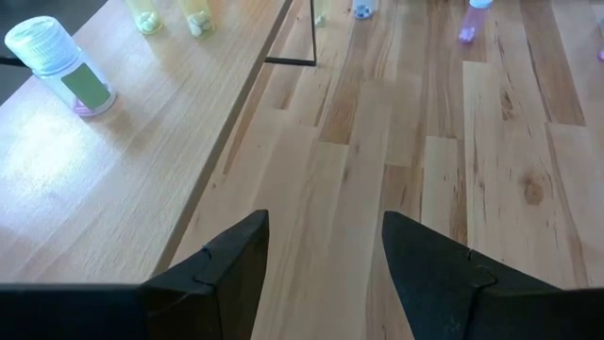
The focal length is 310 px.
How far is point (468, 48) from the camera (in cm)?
43.8
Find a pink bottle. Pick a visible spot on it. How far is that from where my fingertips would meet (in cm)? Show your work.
Where the fingertips would meet: at (332, 226), depth ≈ 11.0 cm
Pink bottle: at (61, 66), depth ≈ 19.4 cm
Ahead = object depth − fingertip depth = 19.4 − 11.0 = 8.4 cm
Right of the fingertips ≈ -16.5 cm
Down from the fingertips ≈ -8.7 cm
Total distance = √(ahead² + right² + down²) = √(8.4² + (-16.5)² + (-8.7)²) = 20.5 cm
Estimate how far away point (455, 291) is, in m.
0.065
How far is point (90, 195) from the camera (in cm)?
19.0
